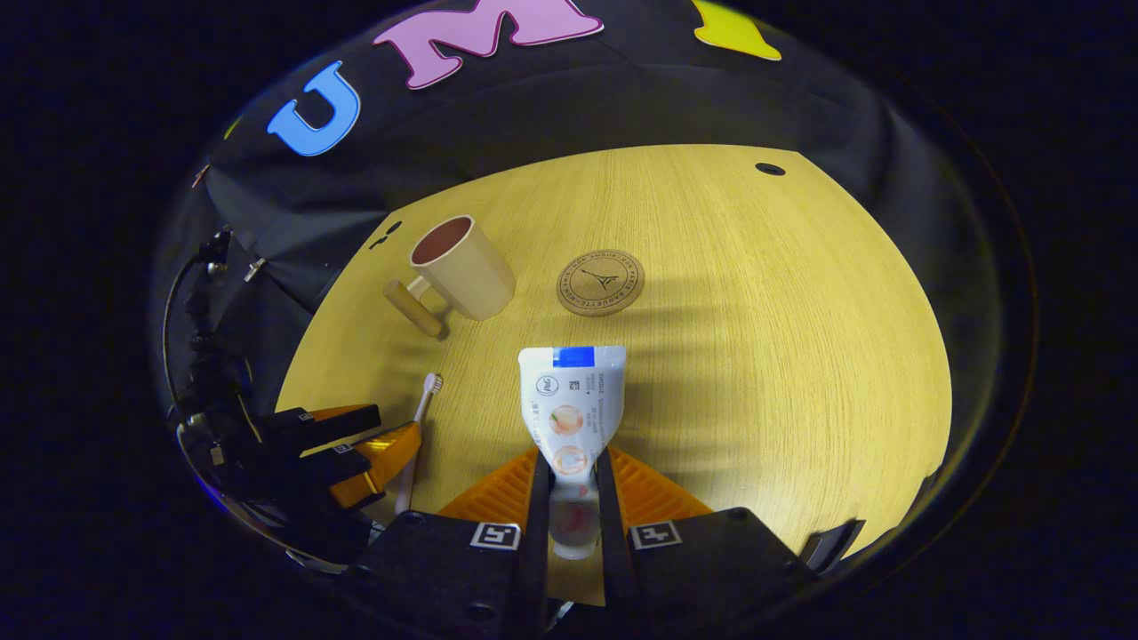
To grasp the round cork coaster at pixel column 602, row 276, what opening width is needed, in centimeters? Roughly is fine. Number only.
9
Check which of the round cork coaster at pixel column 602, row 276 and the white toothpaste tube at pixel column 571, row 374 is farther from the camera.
round cork coaster
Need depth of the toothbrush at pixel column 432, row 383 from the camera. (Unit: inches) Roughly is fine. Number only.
10
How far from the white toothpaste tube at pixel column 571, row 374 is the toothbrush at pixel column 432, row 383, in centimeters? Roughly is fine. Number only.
20
